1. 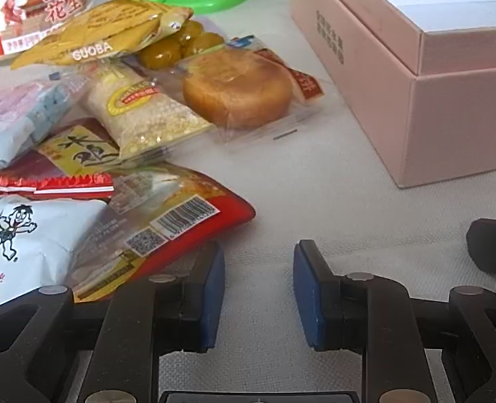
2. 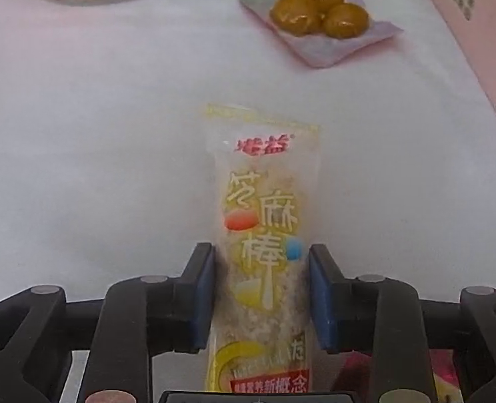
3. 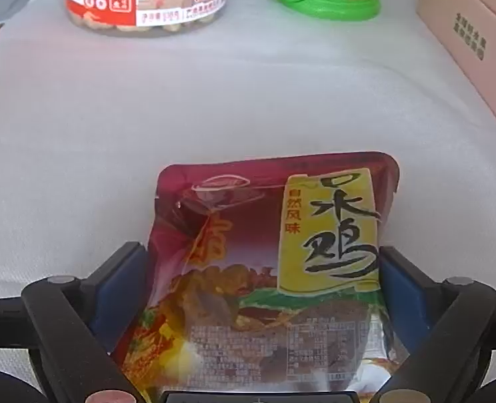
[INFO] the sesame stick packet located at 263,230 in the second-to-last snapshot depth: 14 cm
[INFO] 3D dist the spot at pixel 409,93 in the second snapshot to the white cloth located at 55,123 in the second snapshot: 17 cm
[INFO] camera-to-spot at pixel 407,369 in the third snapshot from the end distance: 7 cm
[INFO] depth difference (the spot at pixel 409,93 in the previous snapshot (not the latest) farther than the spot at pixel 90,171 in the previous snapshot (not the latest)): 4 cm
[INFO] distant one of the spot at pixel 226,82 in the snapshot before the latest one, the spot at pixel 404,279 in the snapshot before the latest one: The spot at pixel 226,82 in the snapshot before the latest one
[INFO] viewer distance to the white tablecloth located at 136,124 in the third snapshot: 23 cm
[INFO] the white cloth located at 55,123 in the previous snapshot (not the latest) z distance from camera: 21 cm
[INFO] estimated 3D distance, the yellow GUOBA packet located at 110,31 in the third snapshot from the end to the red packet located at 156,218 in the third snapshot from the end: 12 cm
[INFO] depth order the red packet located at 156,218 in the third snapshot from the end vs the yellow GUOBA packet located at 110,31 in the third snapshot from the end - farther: The yellow GUOBA packet
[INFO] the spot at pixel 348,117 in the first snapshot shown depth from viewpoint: 24 cm
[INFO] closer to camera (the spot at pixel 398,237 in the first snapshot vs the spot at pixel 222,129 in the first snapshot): The spot at pixel 398,237 in the first snapshot
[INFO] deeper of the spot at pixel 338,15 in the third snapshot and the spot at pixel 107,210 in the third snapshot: The spot at pixel 338,15 in the third snapshot
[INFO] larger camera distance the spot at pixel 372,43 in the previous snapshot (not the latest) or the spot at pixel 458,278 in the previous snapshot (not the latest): The spot at pixel 372,43 in the previous snapshot (not the latest)
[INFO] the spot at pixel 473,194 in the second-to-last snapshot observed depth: 20 cm
